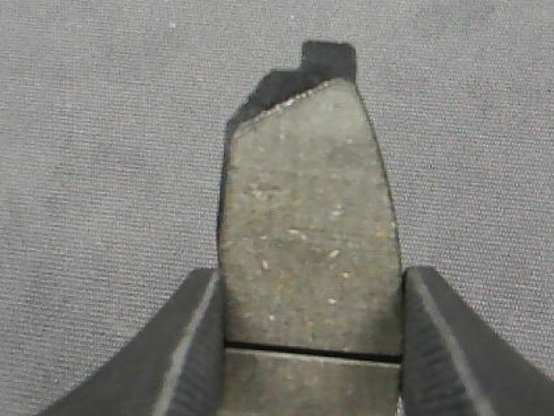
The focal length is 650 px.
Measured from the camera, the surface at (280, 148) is 11 centimeters away.
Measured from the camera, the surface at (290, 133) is 11 centimeters away.
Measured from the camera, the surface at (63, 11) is 40 centimeters away.
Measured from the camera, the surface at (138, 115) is 36 centimeters away.
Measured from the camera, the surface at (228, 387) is 9 centimeters away.
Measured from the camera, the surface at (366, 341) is 9 centimeters away.
